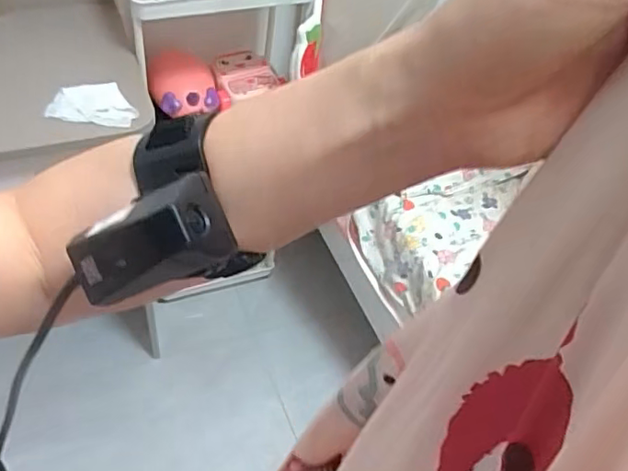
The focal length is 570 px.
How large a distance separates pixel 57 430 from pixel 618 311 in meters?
1.47

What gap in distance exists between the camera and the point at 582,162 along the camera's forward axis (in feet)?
0.64

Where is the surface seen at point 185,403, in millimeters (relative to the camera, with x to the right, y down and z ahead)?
(-346, 450, 1475)

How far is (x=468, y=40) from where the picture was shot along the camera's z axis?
0.590 ft

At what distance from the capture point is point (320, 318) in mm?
1678

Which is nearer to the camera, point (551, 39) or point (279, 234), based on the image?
point (551, 39)

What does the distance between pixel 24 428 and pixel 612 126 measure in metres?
1.51

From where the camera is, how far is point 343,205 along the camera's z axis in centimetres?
23.7

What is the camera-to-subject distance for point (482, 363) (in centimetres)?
23.0

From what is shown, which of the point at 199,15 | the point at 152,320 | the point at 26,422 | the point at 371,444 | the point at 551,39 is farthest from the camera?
the point at 152,320

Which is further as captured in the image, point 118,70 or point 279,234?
point 118,70

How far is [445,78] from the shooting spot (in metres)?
0.19

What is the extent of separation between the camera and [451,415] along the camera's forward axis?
24.4 cm

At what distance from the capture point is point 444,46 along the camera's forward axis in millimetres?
184

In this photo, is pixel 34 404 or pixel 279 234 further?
pixel 34 404

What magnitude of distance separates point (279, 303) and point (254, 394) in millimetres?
293

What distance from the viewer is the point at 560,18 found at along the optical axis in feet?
0.56

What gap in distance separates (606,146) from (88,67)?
1113 millimetres

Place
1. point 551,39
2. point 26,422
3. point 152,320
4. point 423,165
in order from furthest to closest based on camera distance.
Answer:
1. point 152,320
2. point 26,422
3. point 423,165
4. point 551,39

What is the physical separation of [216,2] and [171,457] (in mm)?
1047

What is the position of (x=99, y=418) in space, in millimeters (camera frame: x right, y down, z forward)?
(-555, 474, 1399)

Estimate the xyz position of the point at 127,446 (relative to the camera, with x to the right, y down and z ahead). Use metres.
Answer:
(-0.471, 0.533, 1.367)

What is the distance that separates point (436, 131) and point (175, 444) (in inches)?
54.28
